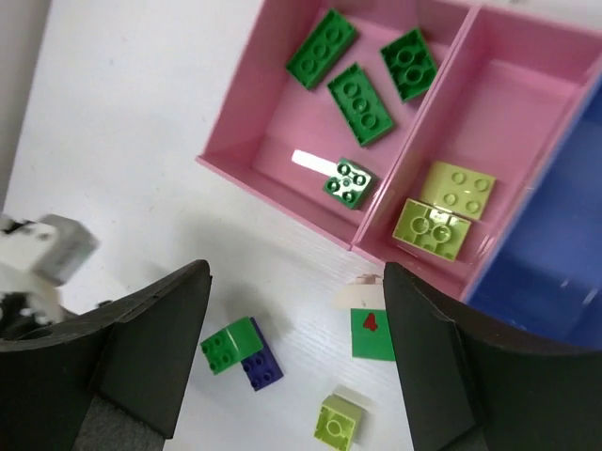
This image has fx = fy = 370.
Suppose a sheet of paper hides the photo's left half. Would most of the dark green lego at pixel (410,63) be hidden? Format: JSON Answer: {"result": "no"}
If the yellow-green lego at pixel (458,190) slides right in the image, does the sideways gap between it and the green brick at pixel (333,35) get smaller? Format: JSON Answer: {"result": "no"}
Should the operator aim the camera further left or right to push the yellow-green lego at pixel (458,190) out of the frame sooner? Format: JSON Answer: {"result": "left"}
If y grows downward from the top of the photo, does the green brick at pixel (333,35) have a bigger y than the yellow-green lego at pixel (458,190)? Format: JSON Answer: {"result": "no"}
After rotating the image 180 degrees, would the yellow-green lego at pixel (458,190) be shown higher than the dark green lego at pixel (410,63)? Format: JSON Answer: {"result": "yes"}
